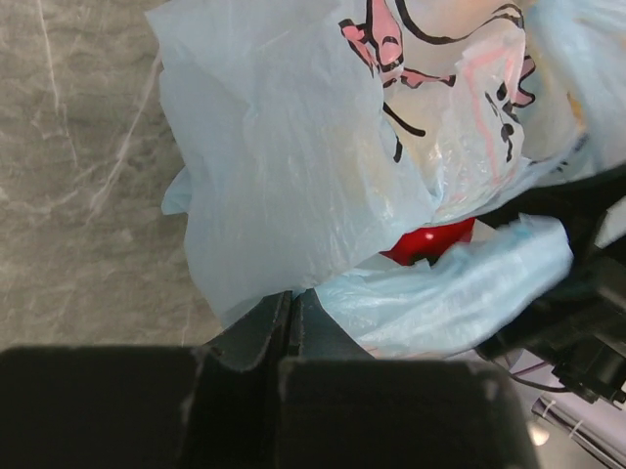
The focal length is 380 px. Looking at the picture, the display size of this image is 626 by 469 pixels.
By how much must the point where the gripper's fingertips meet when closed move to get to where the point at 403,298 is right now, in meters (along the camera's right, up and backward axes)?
(0.045, -0.008, -0.013)

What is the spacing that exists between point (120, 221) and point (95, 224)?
1.2 cm

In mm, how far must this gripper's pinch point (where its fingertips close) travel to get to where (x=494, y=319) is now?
98

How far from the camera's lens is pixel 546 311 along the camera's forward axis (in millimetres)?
186

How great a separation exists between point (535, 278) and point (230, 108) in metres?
0.156

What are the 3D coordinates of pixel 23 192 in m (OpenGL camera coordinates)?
(-0.136, 0.021, -0.179)

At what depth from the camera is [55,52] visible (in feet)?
0.545

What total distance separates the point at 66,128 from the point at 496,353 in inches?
10.04

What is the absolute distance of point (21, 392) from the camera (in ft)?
0.104

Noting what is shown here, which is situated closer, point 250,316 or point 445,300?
point 250,316

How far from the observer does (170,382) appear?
3.2cm

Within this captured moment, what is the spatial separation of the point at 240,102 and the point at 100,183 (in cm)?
10.3

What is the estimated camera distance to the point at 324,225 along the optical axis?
135 mm

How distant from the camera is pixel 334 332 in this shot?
90 millimetres

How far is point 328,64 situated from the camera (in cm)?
14.0

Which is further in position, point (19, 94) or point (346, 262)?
point (19, 94)

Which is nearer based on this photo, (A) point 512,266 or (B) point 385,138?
(B) point 385,138

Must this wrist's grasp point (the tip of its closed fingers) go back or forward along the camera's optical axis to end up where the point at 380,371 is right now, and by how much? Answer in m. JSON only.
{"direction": "back", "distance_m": 0.117}

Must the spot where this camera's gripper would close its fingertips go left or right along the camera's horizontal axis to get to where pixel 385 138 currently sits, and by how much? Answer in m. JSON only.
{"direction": "right", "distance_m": 0.034}

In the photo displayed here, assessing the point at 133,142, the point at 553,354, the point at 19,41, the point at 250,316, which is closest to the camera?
the point at 250,316

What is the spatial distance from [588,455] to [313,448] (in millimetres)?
993

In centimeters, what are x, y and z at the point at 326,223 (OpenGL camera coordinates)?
(0.5, 0.5, -13.6)

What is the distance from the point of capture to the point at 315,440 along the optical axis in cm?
2.9

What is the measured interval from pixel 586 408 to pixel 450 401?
3.064 ft

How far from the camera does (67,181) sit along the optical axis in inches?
7.37

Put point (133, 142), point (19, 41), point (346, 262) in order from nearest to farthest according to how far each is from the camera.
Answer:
point (346, 262) → point (19, 41) → point (133, 142)

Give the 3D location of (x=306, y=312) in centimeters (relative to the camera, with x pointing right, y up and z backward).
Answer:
(-0.1, -2.0, -10.4)
